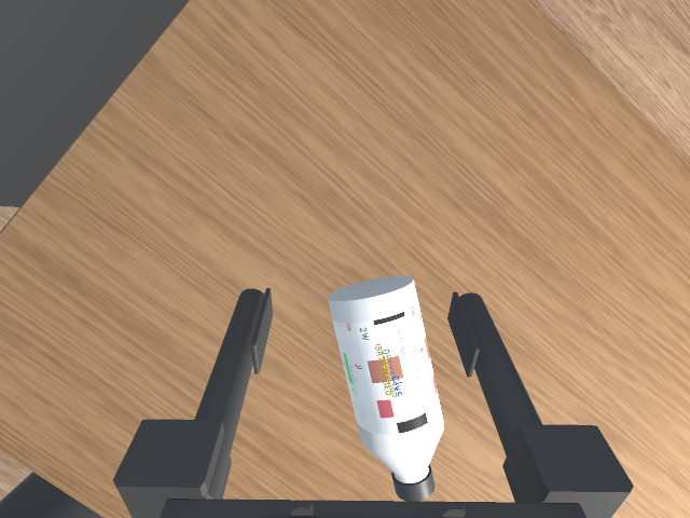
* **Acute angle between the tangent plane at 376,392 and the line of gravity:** 63 deg
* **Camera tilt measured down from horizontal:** 83 deg
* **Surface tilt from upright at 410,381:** 73 deg
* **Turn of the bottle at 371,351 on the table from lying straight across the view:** 77 deg
